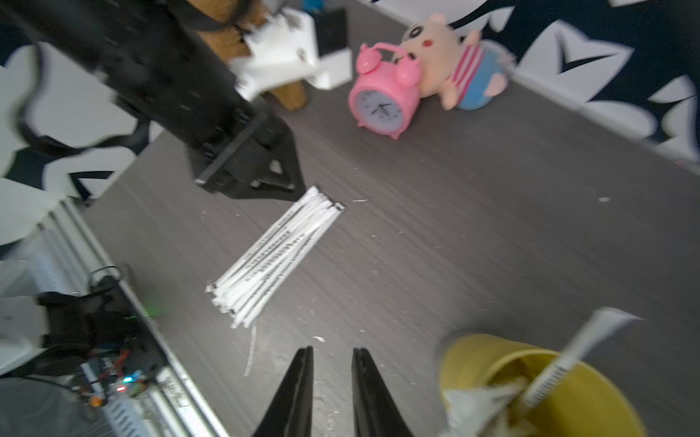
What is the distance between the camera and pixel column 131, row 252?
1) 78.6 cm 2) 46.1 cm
2
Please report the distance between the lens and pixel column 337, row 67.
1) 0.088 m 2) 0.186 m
2
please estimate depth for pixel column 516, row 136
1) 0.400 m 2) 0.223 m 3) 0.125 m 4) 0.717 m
1
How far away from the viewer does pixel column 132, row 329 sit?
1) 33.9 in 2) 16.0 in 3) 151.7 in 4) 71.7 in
2
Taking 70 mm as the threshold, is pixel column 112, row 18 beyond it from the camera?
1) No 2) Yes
2
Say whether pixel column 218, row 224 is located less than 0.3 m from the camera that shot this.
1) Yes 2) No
2
